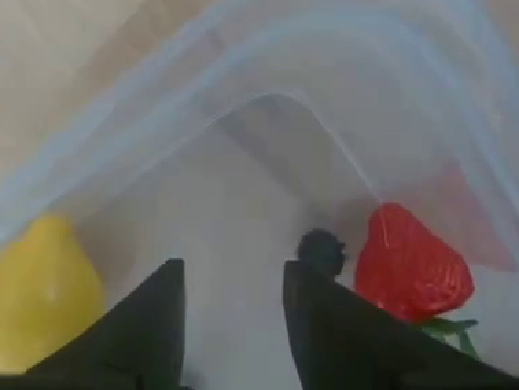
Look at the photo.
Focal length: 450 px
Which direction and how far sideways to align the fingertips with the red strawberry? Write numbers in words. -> five centimetres to the right
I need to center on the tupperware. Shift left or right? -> right
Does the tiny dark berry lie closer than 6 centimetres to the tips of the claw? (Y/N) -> Y
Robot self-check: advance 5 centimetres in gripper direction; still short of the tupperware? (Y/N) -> N
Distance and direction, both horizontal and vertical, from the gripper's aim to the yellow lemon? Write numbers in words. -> six centimetres to the left; two centimetres down
